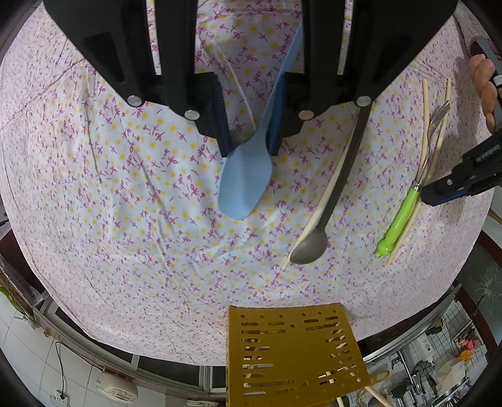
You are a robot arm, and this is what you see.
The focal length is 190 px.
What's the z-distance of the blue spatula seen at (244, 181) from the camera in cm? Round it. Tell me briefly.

It's 13 centimeters away.

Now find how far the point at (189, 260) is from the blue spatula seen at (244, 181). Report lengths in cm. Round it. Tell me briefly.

It's about 9 centimeters.

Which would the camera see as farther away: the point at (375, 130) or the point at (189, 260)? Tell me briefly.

It would be the point at (189, 260).

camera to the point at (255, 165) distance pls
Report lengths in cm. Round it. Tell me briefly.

It's about 13 centimeters away.

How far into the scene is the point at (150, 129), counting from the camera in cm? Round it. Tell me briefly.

Close to 11 centimeters.

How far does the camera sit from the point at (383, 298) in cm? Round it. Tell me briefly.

It's about 23 centimeters away.

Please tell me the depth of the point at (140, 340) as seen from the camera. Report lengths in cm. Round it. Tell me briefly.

That's 25 centimeters.

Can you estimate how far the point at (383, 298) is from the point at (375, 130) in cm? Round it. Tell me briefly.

Straight line: 26 centimeters.

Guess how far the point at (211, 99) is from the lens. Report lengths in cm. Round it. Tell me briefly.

About 7 centimeters.

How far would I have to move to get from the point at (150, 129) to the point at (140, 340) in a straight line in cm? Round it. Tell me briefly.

Around 37 centimeters, point to point.

